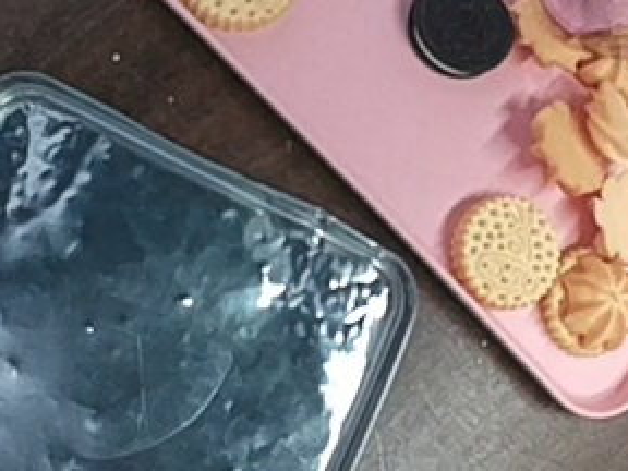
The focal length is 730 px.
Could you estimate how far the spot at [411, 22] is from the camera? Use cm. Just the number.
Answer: 29.5
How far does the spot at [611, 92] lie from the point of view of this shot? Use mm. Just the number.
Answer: 299
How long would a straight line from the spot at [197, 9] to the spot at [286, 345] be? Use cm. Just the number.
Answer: 13.3
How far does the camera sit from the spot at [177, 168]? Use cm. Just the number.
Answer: 27.2
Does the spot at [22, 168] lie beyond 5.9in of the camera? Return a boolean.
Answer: true
